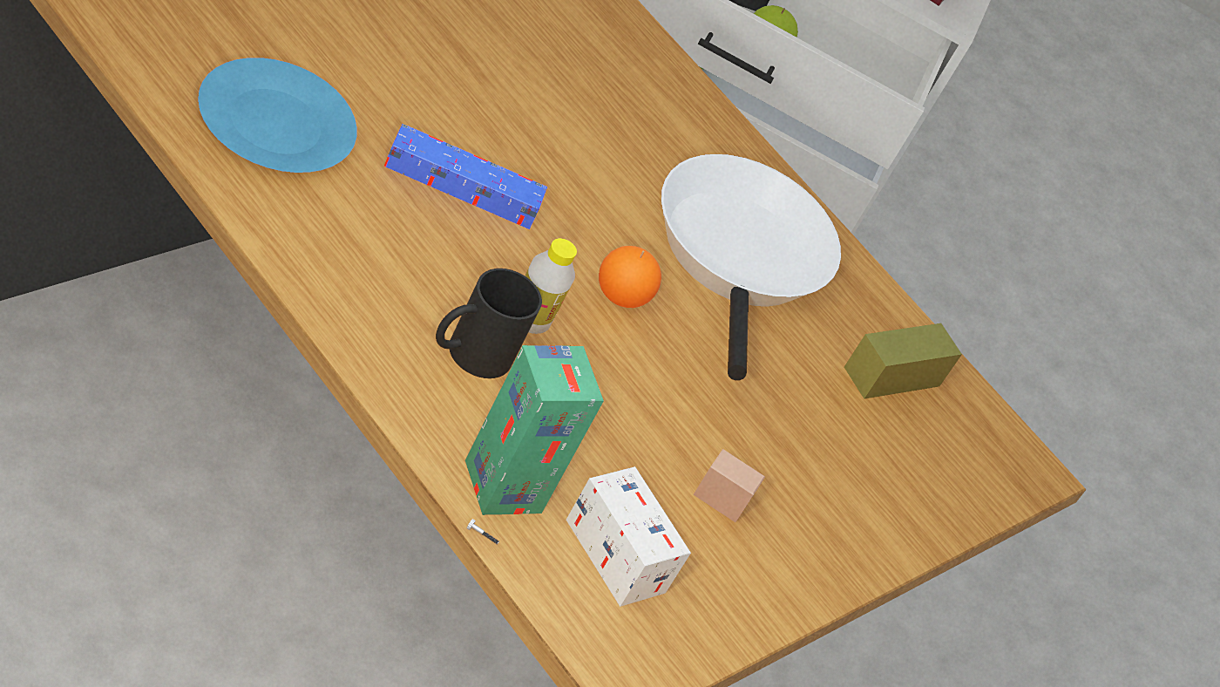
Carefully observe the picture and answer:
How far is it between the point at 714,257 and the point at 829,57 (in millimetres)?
777

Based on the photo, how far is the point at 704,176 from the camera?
116.87 inches

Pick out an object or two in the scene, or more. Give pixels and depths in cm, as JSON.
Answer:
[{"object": "plate", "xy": [277, 115], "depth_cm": 278.7}, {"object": "bottle", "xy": [552, 281], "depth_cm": 264.5}]

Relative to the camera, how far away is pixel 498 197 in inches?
110.03

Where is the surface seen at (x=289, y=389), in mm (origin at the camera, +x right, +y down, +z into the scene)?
(-506, 72, 3724)

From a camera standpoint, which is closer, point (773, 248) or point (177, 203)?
point (773, 248)

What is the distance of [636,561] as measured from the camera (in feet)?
7.999

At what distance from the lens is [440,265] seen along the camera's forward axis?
2723 millimetres

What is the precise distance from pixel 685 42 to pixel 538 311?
115.7 centimetres

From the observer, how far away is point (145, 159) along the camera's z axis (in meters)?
3.592

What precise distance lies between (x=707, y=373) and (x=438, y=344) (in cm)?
34.8

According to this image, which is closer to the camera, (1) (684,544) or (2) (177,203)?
(1) (684,544)

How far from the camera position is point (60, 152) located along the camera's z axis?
11.295 ft

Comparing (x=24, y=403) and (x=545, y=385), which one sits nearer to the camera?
(x=545, y=385)

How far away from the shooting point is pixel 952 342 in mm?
2865

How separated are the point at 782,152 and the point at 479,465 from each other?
130.3 centimetres

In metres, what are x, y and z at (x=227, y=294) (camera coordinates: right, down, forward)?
(-0.619, -0.080, 3.812)

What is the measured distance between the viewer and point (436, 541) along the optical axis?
11.893 feet
